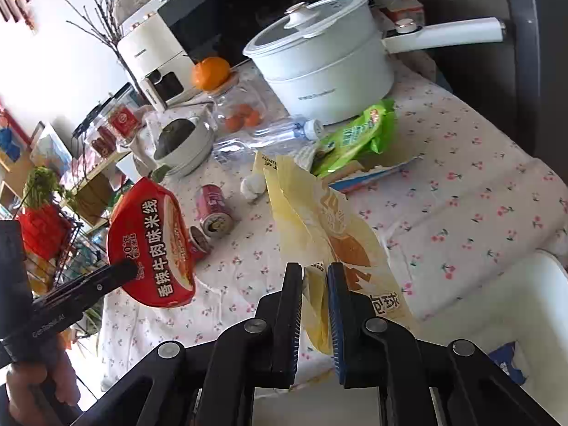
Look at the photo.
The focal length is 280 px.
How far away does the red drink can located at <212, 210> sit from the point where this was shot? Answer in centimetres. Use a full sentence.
Looking through the camera, the red drink can located at <212, 210> is about 40.9 centimetres away.
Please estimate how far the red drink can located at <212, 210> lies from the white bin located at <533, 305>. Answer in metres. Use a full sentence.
A string stretched from the red drink can located at <212, 210> to the white bin located at <533, 305> would measure 0.500 metres.
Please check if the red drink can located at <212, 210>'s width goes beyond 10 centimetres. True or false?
False
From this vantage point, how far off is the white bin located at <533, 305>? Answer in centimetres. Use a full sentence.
The white bin located at <533, 305> sits 29.3 centimetres from the camera.
